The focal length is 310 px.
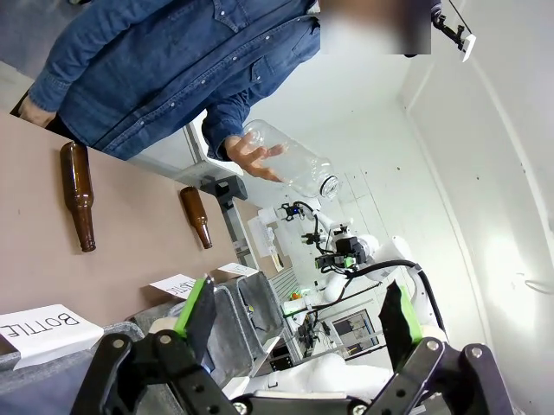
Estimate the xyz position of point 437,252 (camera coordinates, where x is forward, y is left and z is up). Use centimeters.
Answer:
(324.6, -175.1, -33.3)

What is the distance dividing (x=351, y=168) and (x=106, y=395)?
11.767 feet

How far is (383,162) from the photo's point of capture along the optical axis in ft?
11.301

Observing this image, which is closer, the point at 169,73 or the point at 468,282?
the point at 169,73

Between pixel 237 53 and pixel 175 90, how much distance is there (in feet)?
0.444

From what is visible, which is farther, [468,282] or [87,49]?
[468,282]

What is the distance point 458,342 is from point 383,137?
2599 millimetres

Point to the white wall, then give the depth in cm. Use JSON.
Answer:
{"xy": [511, 217], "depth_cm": 220.2}

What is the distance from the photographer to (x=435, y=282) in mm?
3216

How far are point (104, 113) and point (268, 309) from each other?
2.528 ft

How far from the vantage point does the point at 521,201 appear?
199.8cm

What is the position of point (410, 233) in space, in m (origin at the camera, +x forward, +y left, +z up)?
(3.321, -1.435, -0.107)

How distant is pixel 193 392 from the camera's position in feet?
0.247

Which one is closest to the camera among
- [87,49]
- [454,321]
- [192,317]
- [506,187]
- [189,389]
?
[189,389]

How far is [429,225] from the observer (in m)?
3.294

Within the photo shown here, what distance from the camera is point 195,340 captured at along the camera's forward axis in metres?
0.111

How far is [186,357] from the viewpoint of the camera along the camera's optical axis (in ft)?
0.291

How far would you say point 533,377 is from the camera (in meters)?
2.166
